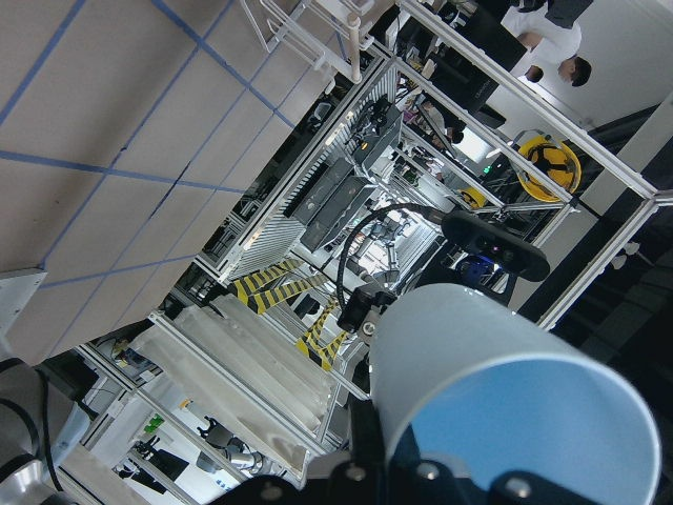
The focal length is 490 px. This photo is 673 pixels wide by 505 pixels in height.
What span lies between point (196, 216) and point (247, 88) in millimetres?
398

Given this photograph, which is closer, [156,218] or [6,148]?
[6,148]

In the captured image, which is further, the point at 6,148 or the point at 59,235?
the point at 59,235

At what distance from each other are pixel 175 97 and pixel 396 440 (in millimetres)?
752

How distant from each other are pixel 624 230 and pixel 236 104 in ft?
3.536

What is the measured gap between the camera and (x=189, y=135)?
0.892 metres

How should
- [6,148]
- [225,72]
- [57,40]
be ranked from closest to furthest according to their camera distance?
[57,40] < [6,148] < [225,72]

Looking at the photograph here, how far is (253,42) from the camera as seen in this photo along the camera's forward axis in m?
0.856

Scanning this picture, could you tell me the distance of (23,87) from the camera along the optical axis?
0.502 meters

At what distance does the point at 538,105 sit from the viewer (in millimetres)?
1314

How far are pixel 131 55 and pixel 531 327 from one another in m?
0.623

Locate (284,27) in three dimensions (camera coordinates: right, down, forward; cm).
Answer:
(-9.9, -40.8, 87.9)

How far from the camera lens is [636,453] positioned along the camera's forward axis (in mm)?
130

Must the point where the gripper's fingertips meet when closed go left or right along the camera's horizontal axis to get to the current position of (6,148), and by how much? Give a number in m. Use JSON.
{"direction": "left", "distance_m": 0.381}

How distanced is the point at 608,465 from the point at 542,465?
0.089 ft

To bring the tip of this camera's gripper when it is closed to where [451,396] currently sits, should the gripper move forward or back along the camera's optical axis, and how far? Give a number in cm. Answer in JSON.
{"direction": "forward", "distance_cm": 3.8}

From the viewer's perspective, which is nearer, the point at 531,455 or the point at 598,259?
the point at 531,455

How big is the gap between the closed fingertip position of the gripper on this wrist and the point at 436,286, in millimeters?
66

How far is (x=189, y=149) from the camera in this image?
935mm

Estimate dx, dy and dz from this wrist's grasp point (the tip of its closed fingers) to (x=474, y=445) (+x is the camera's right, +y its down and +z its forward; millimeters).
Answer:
(39, 15, 24)

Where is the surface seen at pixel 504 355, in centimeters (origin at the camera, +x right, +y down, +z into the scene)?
(4.2, 2.6, 12.4)

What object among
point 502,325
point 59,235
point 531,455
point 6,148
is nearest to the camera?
point 502,325

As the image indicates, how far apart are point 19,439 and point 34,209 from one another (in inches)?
11.63

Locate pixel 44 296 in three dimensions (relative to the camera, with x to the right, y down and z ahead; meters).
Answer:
(-0.513, 0.073, 0.847)

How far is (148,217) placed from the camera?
0.995 metres

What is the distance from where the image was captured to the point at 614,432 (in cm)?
13.7

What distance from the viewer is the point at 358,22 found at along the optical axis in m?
0.659
